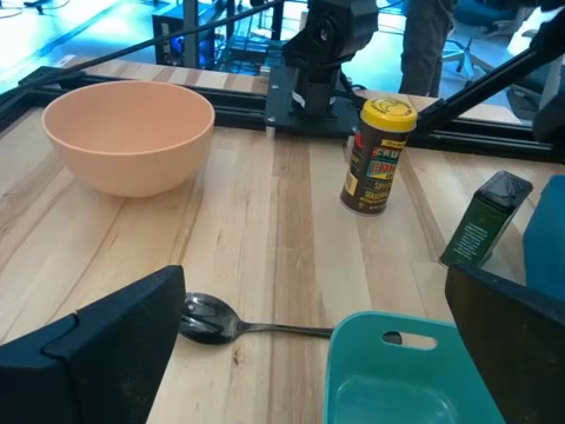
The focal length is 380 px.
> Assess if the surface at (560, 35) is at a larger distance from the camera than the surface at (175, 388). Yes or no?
yes
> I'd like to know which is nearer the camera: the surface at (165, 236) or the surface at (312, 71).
surface at (165, 236)
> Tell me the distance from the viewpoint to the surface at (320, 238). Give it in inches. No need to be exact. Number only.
14
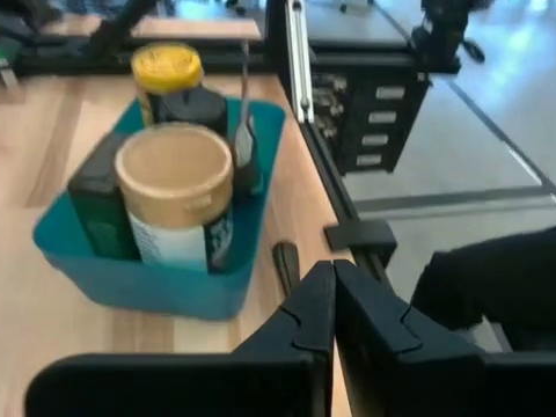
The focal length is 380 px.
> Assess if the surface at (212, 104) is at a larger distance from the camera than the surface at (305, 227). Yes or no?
no
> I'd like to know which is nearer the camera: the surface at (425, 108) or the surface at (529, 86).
surface at (425, 108)
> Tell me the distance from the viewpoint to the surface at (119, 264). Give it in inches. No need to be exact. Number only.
8
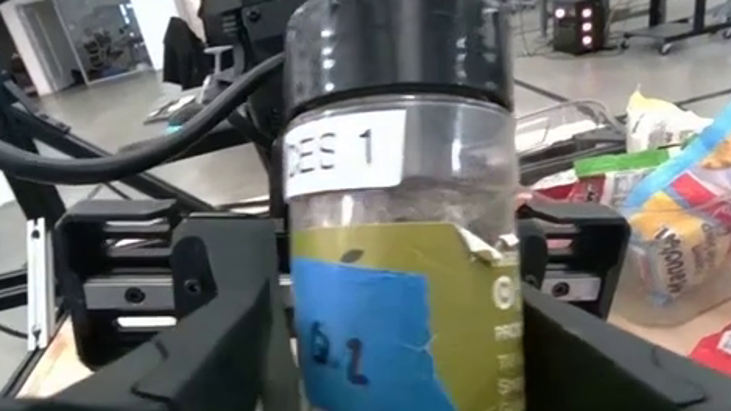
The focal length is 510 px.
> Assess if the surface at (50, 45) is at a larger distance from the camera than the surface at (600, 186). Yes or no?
yes
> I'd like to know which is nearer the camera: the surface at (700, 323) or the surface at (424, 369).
surface at (424, 369)
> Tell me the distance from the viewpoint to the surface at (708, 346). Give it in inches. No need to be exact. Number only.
14
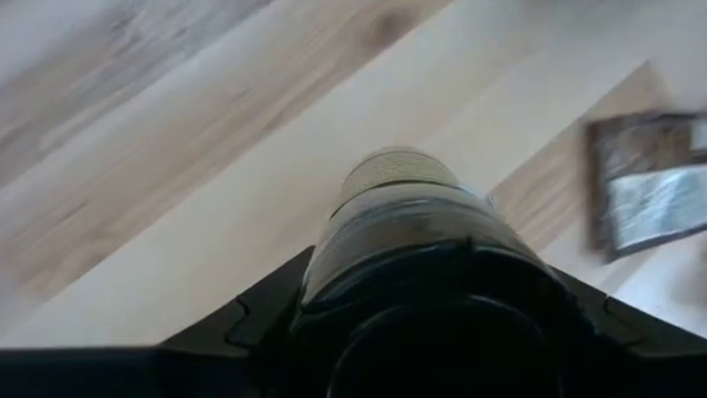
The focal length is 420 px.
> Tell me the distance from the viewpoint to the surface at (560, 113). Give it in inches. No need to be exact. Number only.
8
